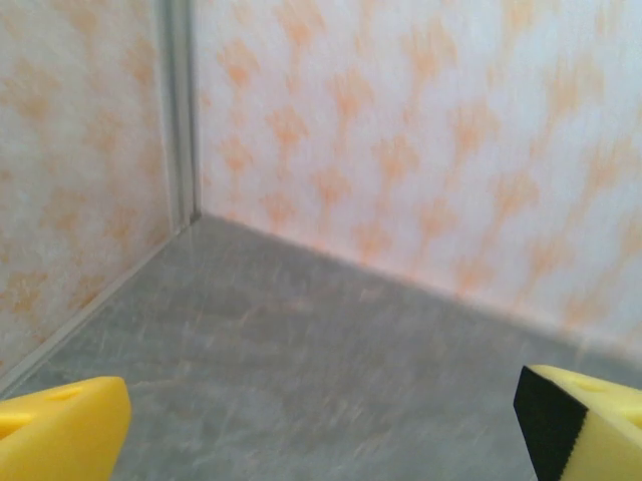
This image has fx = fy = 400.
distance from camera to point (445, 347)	47.0 centimeters
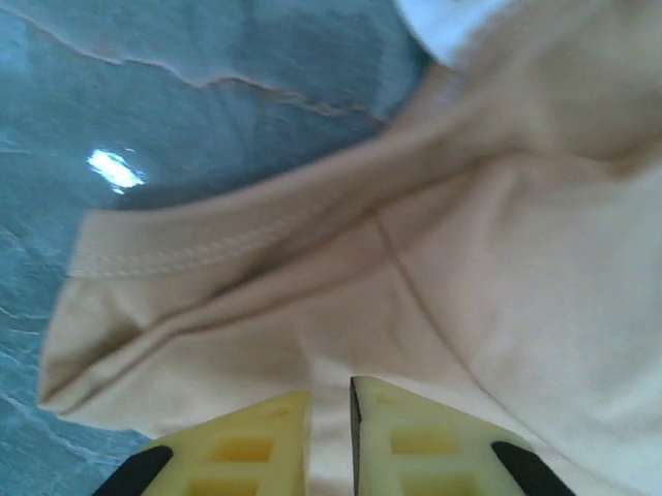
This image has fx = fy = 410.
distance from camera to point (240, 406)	10.9 centimeters
